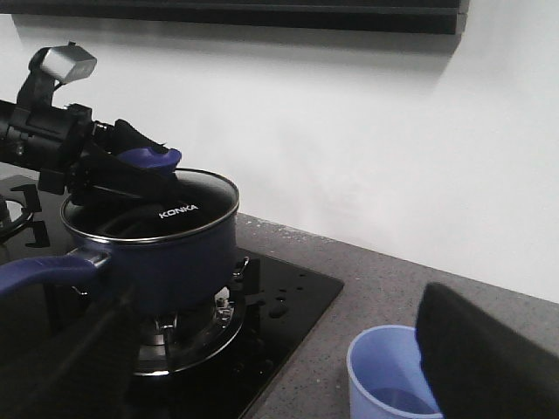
Is the surface at (302,144) more remote from the camera than the surface at (190,129)? -> no
The surface at (341,203) is how far from the camera? -> 62.6 centimetres
Guess how far the surface at (438,37) is from the lens. -> 48.5 centimetres
how far away is the surface at (447,203) from the camera in this shot -> 55.2 centimetres
How far does the camera sit from the surface at (419,157)? -> 54.5 centimetres
Looking at this photo, what's the depth of the surface at (418,277)? -> 56.3 centimetres
Next, the distance between the surface at (438,37) and the surface at (418,277). -> 29.4 centimetres
